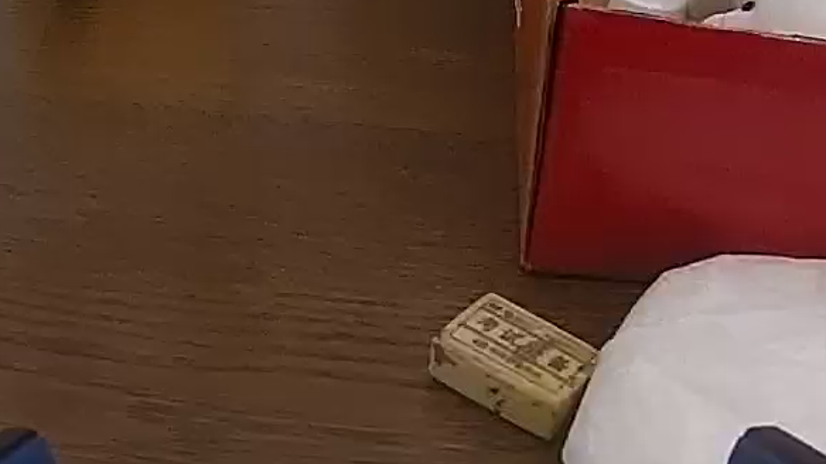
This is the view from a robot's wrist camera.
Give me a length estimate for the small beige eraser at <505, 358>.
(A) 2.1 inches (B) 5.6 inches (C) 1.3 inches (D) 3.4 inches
(C)
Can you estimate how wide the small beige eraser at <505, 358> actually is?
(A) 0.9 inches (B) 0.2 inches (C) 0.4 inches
(A)
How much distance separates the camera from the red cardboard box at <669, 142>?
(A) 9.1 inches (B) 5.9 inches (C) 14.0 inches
(A)
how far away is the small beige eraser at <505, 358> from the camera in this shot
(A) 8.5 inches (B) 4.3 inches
(A)
